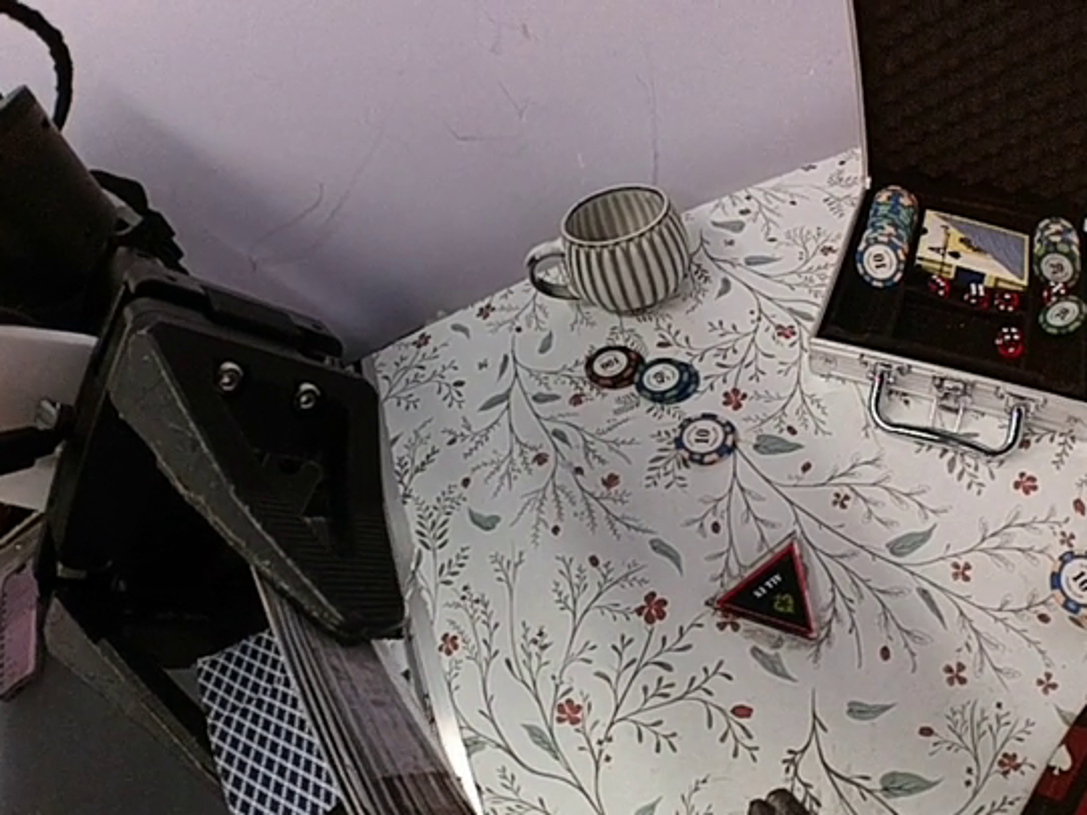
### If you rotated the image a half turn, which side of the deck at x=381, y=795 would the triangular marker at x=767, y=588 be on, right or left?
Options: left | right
left

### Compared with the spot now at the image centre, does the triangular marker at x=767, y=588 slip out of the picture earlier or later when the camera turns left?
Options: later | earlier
earlier

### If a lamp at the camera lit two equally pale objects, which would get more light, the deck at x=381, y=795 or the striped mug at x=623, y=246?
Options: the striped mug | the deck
the deck

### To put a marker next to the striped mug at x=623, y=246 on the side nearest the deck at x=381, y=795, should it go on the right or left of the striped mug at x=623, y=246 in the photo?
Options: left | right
left

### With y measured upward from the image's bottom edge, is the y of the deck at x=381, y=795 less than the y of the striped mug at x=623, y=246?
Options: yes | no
yes

